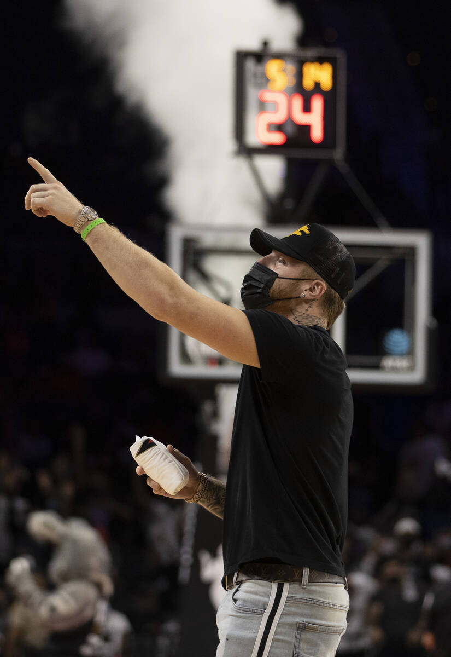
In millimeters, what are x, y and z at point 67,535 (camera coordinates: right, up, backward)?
(-1364, -1786, -16094)

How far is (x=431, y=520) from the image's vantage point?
76.3ft

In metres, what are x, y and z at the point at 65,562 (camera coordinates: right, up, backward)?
(-1.35, -1.96, -15.71)

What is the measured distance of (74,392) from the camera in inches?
1086

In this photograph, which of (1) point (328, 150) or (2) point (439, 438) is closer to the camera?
(1) point (328, 150)

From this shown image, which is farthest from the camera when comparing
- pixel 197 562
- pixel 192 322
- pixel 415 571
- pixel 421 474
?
pixel 421 474

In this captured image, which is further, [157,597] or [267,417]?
[157,597]

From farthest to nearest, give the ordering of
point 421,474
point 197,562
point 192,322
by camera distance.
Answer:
point 421,474 > point 197,562 > point 192,322

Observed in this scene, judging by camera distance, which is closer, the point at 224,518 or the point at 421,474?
the point at 224,518

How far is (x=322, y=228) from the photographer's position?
563cm

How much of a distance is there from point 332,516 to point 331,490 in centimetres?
11

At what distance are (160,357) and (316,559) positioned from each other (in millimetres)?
8867

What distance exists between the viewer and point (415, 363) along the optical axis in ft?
46.8

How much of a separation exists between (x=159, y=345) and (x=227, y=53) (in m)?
8.51

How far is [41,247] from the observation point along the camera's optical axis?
29.0m

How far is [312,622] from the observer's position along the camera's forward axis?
5047 millimetres

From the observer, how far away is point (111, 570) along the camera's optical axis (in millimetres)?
17797

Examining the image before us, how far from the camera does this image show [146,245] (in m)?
28.0

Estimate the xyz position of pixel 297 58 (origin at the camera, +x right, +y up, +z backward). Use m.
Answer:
(0.55, 2.07, -14.34)

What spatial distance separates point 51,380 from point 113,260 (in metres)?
22.9

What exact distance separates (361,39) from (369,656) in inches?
427

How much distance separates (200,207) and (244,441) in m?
16.0

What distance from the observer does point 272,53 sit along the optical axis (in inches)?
564
